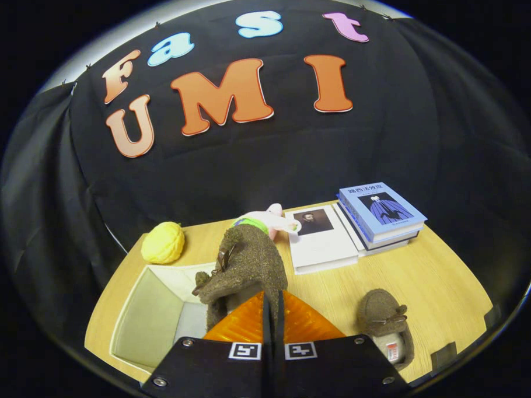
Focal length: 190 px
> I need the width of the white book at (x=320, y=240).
16.0 cm
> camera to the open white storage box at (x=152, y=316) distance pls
26.7 cm
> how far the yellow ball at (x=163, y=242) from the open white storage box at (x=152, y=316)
32.1 cm
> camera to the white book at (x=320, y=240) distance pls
48.0 cm
